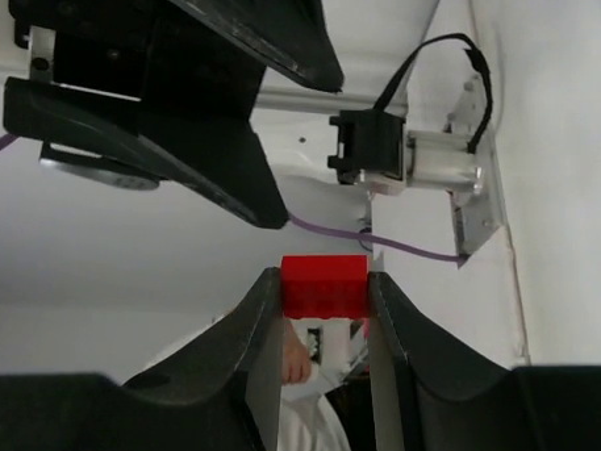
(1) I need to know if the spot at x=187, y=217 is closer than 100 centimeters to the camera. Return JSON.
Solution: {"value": false}
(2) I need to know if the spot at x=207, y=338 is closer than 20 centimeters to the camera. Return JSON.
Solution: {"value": true}
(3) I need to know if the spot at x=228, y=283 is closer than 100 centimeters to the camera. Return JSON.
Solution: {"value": false}
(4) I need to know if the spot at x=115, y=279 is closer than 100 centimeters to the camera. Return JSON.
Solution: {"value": false}
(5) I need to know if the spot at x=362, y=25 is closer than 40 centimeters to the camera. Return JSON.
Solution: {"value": false}
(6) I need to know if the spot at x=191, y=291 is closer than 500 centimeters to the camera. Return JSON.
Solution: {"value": true}
